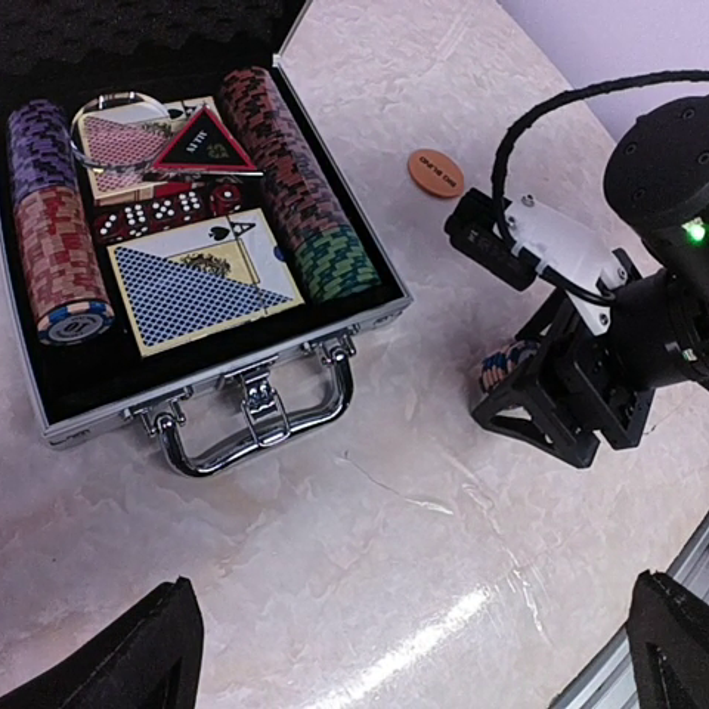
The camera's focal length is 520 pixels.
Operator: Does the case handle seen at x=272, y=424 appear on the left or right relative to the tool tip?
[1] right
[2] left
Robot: [2]
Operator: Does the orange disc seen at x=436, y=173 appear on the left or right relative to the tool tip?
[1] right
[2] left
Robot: [1]
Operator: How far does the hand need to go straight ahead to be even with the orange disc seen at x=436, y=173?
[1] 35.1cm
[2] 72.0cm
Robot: [1]
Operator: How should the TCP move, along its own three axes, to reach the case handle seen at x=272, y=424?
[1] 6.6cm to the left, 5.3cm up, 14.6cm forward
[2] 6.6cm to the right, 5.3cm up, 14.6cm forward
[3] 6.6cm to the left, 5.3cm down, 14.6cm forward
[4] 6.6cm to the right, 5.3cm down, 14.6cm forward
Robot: [3]
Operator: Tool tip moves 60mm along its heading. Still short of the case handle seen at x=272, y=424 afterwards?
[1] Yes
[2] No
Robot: [1]
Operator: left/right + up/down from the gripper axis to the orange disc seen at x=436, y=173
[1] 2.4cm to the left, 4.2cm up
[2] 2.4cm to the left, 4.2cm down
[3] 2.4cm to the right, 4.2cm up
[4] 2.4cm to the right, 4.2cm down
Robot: [3]
